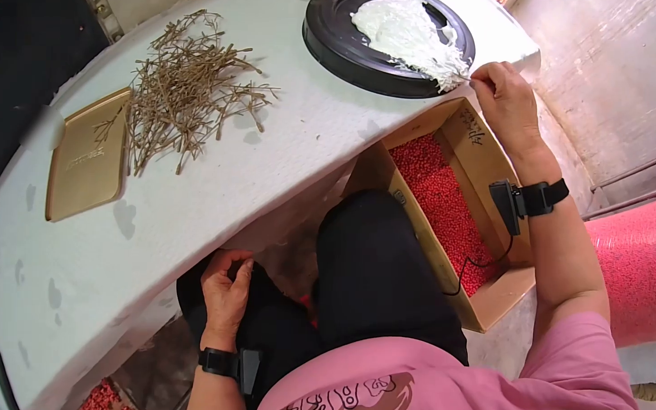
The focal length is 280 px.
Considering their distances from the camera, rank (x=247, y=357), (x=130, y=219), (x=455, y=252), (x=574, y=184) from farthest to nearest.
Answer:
(x=574, y=184) > (x=455, y=252) > (x=247, y=357) > (x=130, y=219)

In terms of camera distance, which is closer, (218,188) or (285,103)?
(218,188)

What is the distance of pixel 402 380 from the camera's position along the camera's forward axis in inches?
8.28

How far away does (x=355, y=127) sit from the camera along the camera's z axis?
338 mm

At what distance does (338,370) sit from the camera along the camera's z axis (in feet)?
0.882

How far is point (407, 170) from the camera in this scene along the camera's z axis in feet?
2.152

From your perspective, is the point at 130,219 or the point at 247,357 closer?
the point at 130,219

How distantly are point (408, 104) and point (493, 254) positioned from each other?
1.646 feet

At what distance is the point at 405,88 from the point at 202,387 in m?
0.488

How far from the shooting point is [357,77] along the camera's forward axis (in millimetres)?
354

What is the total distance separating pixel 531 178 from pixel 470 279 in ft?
1.620

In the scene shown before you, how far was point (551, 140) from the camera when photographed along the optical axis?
1294mm

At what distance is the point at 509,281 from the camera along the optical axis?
0.514 meters

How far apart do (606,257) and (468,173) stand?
2.310 feet

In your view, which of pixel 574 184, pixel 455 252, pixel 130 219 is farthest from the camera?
pixel 574 184

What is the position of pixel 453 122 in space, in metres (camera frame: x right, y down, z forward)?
(0.303, -0.206, 0.611)

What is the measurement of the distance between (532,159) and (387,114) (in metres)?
0.193

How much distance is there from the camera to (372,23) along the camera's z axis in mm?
358

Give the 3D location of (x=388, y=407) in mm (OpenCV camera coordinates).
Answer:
(45, 167, 179)

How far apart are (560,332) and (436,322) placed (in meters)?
0.238

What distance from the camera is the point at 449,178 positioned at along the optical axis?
69.5 cm

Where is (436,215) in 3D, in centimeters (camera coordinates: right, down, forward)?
(28.3, 2.6, 68.9)
